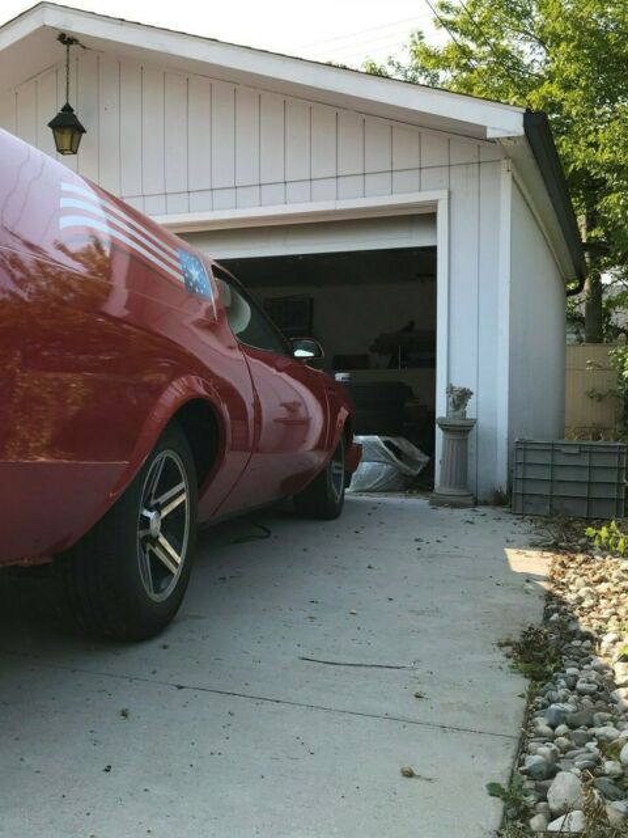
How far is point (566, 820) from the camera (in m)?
1.92
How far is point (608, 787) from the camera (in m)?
2.08
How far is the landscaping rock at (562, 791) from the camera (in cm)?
204.5
